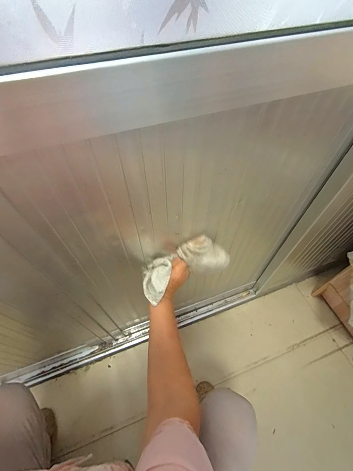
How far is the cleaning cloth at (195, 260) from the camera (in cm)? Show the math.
Endpoints: (143, 294), (224, 249)
Real size ≈ 20.3 cm
Apparent size = √((224 - 143)² + (294 - 249)²) = 93 px
Focal length ≈ 230 px
Distance from the camera = focal length · real size / apparent size = 230 · 20.3 / 93 = 50.2 cm
